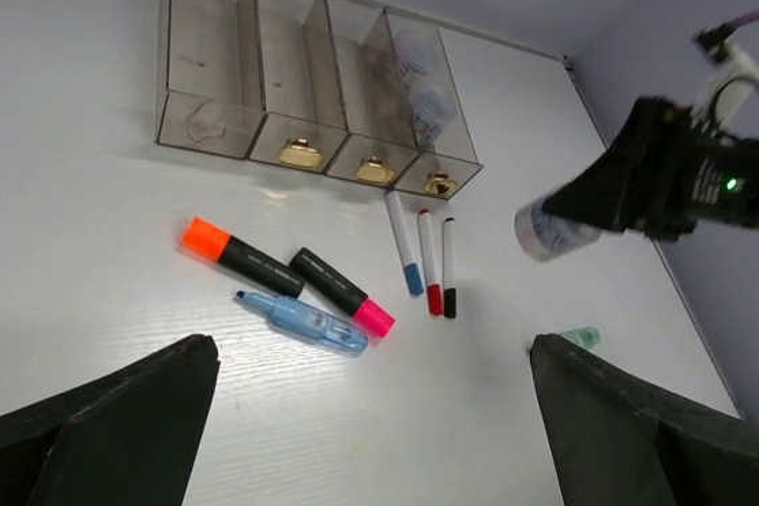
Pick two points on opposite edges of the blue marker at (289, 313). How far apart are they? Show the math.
True size ≈ 11.6 cm
Opposite edges: (238, 291), (365, 347)
Apparent size = √((365 − 238)² + (347 − 291)²) = 139 px
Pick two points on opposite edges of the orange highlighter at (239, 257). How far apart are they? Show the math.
True size ≈ 10.4 cm
Opposite edges: (186, 229), (302, 291)
Apparent size = √((302 − 186)² + (291 − 229)²) = 132 px
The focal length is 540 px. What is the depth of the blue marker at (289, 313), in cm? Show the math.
Depth = focal length × true size / apparent size = 540 × 11.6 / 139 = 45.1 cm
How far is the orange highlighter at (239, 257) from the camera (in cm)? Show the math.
Depth = focal length × true size / apparent size = 540 × 10.4 / 132 = 42.5 cm
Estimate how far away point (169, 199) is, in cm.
43.7
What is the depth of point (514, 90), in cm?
80.7
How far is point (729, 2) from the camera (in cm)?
76.3
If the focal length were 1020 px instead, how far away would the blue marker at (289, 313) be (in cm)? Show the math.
Depth = focal length × true size / apparent size = 1020 × 11.6 / 139 = 85.1 cm
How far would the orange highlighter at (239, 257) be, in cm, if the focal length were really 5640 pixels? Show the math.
Depth = focal length × true size / apparent size = 5640 × 10.4 / 132 = 444.4 cm
